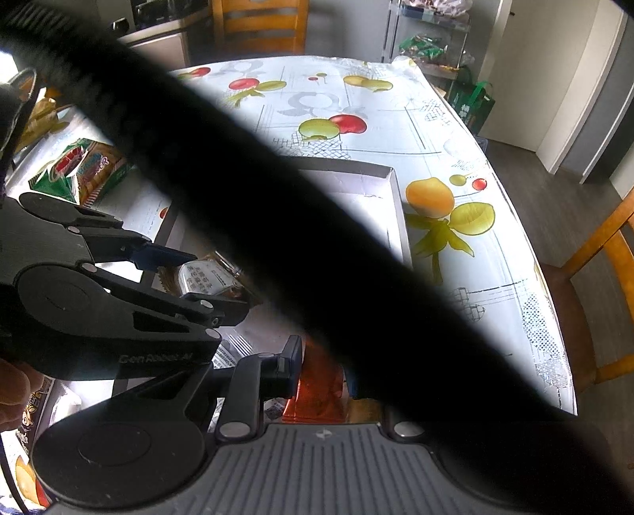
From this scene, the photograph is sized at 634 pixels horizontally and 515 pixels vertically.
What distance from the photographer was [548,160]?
1.633 metres

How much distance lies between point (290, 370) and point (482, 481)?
7.8cm

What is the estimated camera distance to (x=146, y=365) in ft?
0.281

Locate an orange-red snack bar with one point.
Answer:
(317, 392)

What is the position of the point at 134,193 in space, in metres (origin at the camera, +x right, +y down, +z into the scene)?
(-0.223, -0.093, 0.287)

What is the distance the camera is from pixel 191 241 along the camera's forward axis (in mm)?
246

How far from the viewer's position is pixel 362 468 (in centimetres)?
4.6

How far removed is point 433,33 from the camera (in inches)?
36.86

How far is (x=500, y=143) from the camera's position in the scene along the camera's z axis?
5.686 ft

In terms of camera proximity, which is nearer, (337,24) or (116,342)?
(116,342)

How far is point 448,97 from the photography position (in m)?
1.166

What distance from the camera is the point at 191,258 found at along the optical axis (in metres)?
0.194

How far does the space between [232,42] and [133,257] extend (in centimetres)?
136.1

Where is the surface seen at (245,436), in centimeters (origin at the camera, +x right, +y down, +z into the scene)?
(-1.7, 3.5, 5.4)

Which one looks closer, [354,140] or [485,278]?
[485,278]

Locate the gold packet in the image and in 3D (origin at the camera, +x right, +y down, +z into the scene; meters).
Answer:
(210,277), at (-0.072, 0.004, 0.177)

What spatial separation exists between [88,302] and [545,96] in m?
2.353

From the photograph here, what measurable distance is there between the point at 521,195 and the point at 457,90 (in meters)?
0.765

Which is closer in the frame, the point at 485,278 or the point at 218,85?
the point at 485,278
